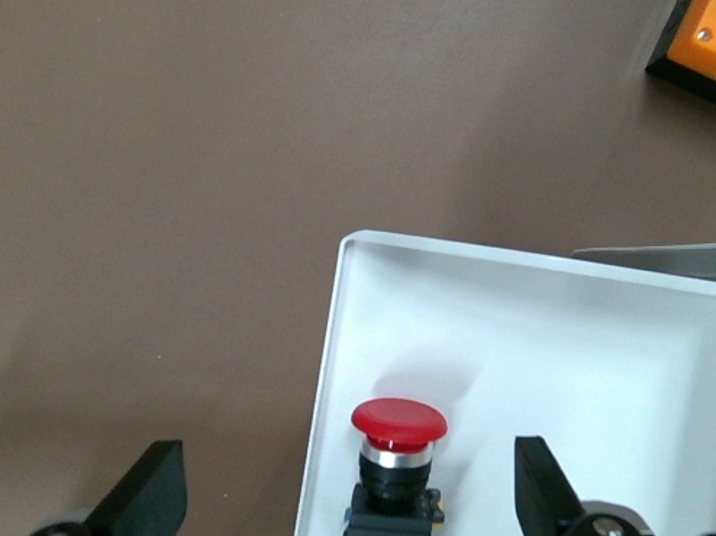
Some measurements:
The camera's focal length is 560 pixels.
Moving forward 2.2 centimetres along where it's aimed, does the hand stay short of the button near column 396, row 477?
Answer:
Yes.
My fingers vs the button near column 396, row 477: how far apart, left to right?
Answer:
Right by 15 millimetres.
